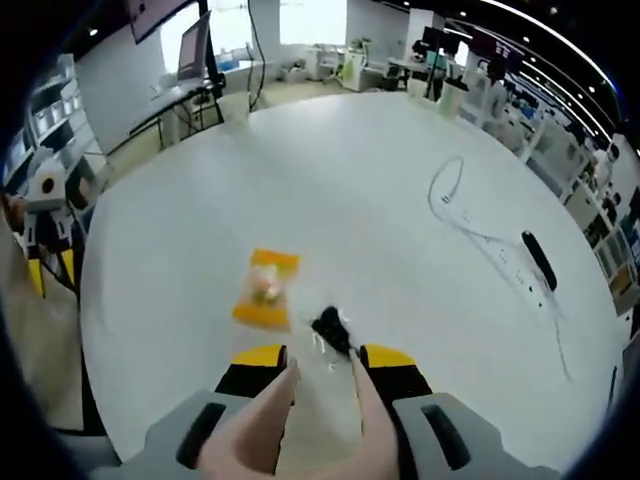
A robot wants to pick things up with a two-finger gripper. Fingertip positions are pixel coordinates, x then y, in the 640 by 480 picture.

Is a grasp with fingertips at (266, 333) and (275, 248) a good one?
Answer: Yes

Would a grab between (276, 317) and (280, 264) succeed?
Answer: No

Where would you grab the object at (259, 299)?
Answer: [[255, 331], [279, 249]]

